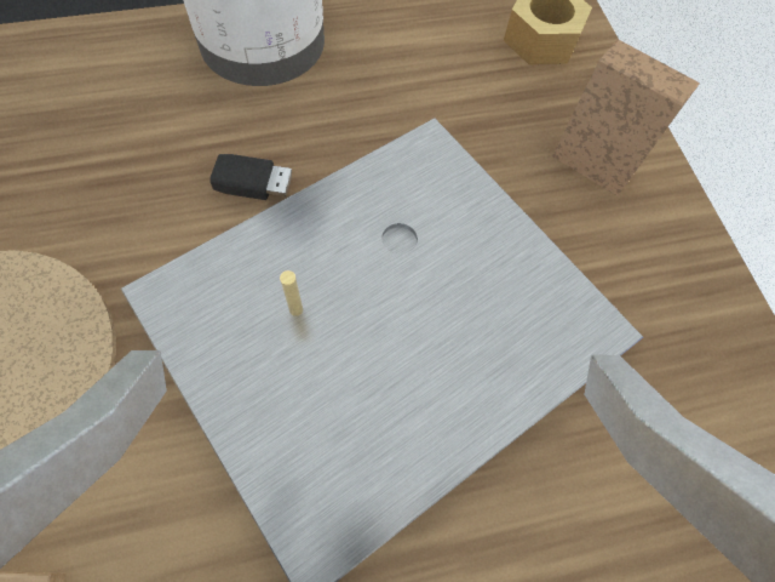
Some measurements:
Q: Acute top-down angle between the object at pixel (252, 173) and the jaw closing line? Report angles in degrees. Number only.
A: 9
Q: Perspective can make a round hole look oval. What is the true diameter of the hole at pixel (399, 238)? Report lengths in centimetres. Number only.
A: 1.6
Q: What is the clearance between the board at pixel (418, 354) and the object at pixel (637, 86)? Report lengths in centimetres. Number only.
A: 4.0
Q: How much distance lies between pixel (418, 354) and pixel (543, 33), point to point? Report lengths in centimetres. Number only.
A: 18.7
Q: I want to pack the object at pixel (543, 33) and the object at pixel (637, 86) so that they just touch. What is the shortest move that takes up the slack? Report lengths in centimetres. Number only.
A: 5.2
